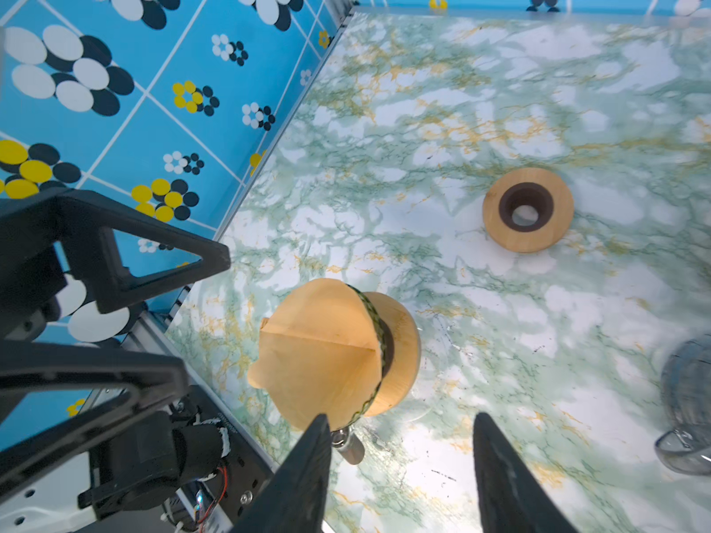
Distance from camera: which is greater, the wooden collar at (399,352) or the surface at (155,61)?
The surface at (155,61).
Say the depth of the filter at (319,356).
10.0 inches.
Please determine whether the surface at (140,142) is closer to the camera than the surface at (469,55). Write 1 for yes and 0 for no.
0
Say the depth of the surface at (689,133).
10.9 inches.
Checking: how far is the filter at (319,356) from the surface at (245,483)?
11.1 inches.
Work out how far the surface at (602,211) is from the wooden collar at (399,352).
11.0 inches.
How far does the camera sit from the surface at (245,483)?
16.6 inches.
